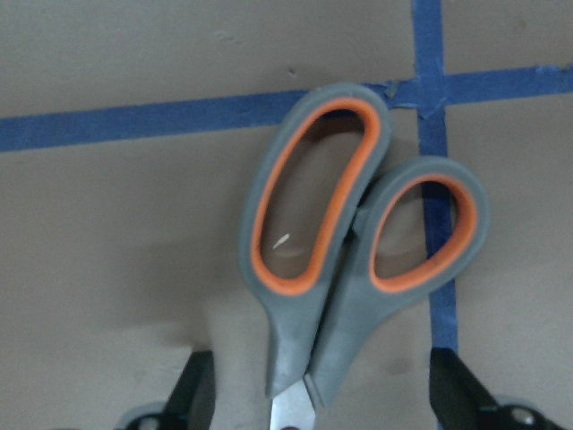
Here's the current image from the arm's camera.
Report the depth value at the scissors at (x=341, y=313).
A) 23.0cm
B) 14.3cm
B

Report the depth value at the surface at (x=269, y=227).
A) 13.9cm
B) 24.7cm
A

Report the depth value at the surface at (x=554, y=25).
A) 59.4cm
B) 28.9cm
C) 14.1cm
C

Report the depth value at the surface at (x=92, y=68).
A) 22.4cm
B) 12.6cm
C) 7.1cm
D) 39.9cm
B

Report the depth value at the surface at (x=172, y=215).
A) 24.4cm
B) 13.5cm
B

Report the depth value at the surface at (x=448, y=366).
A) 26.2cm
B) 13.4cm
B

